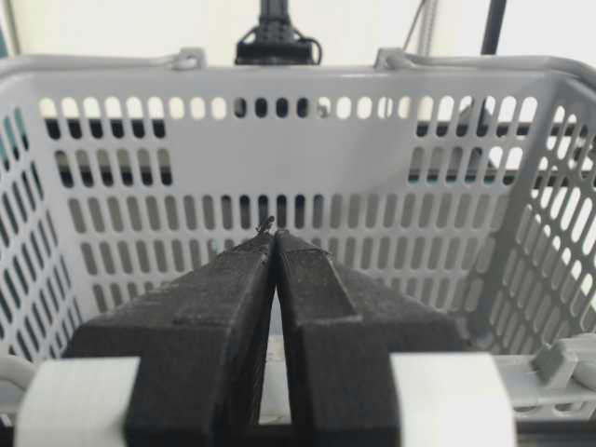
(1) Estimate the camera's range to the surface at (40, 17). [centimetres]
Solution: 103.0cm
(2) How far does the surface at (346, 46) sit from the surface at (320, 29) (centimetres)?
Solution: 5.4cm
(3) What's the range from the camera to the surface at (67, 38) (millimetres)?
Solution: 1047mm
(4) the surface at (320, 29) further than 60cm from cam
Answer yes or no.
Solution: yes
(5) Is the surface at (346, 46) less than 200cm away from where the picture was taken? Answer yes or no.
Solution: yes
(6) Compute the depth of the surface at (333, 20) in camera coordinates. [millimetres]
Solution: 998mm
